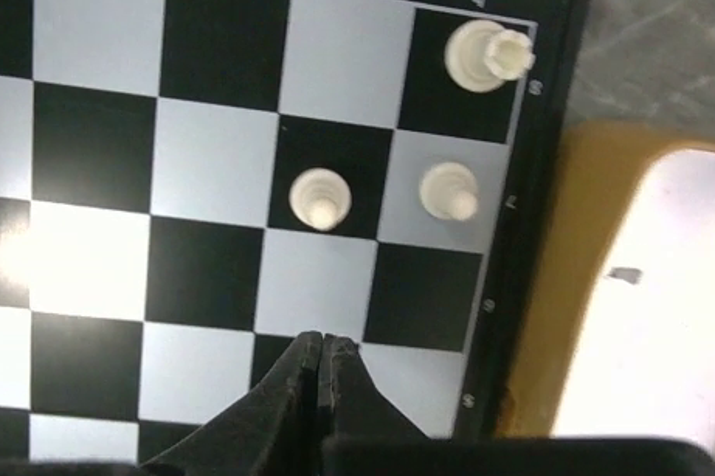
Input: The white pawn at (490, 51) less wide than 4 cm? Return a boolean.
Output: True
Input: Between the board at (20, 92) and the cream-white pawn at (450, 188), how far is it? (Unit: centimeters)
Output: 11.4 cm.
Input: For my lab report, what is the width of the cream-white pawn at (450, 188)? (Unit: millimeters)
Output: 15 mm.
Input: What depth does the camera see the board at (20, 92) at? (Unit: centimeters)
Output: 17.2 cm.
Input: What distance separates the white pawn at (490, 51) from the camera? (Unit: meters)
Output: 0.151 m.
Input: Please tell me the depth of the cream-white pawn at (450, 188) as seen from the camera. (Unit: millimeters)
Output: 180 mm.
